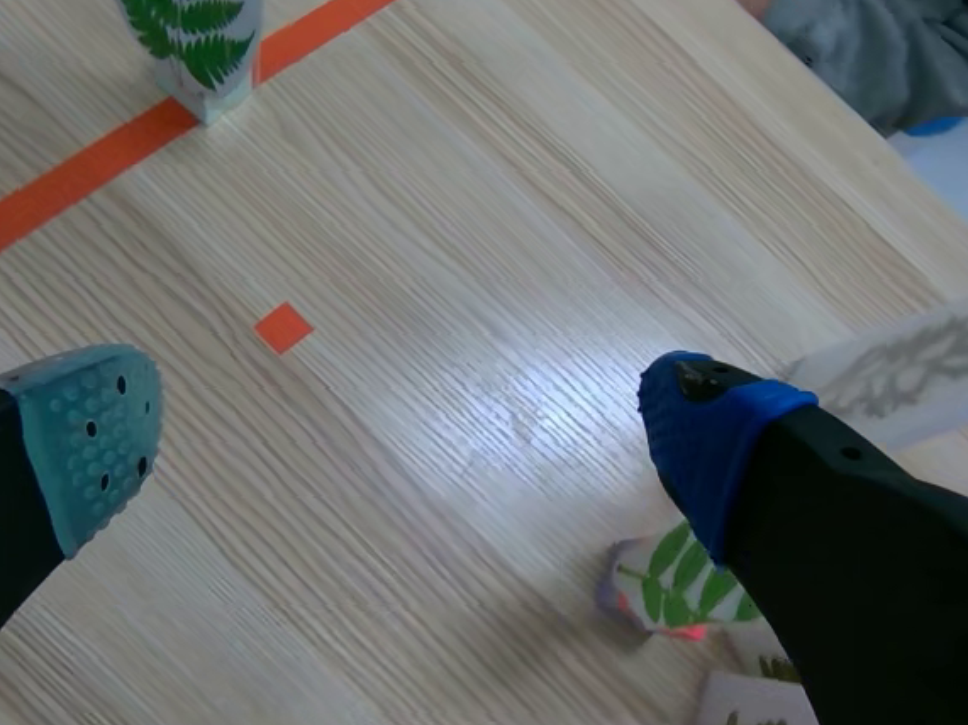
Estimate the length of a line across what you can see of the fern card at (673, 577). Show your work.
Physical size: about 4.0 cm
Opposite edges: (666, 533), (682, 629)
Size in pixels = sqrt((682 - 666)^2 + (629 - 533)^2) = 97 px
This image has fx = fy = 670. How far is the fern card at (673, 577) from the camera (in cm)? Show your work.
Distance from the camera = focal length * physical size / size in pixels = 670 * 4.0 / 97 = 27.6 cm
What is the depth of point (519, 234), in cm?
35.7
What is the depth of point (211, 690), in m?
0.256
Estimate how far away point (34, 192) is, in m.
0.294
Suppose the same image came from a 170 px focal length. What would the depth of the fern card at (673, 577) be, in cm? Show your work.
Distance from the camera = focal length * physical size / size in pixels = 170 * 4.0 / 97 = 7.0 cm
